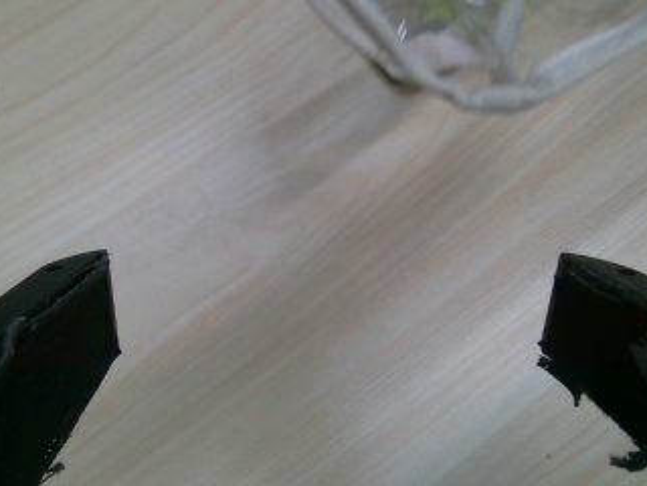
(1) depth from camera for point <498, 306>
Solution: 21.1 centimeters.
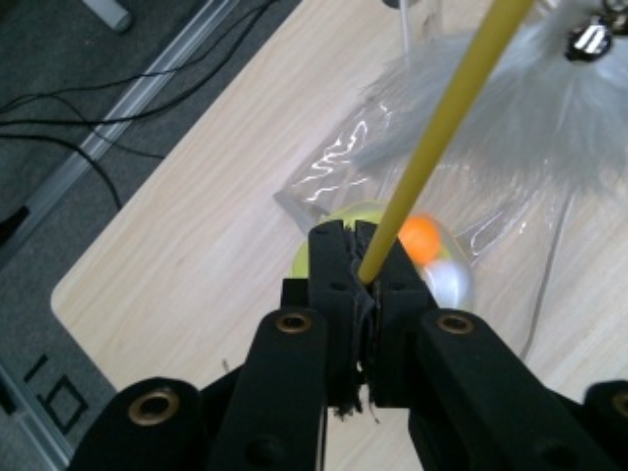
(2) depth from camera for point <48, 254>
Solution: 124.2 centimeters.
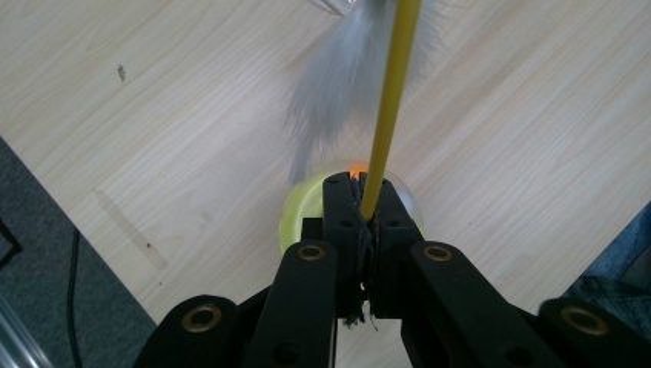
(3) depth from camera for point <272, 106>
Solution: 28.0 centimeters.
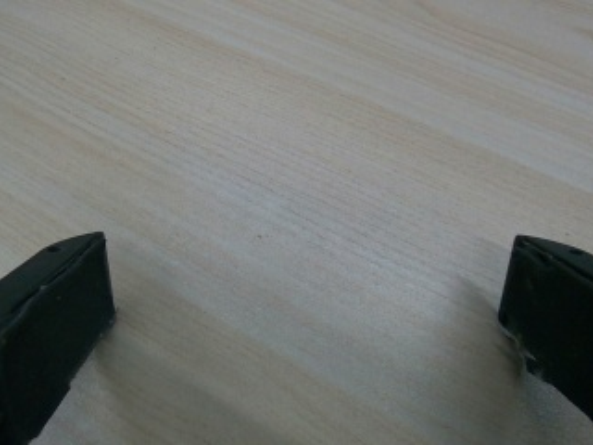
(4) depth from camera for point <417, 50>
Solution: 14.1 centimeters.
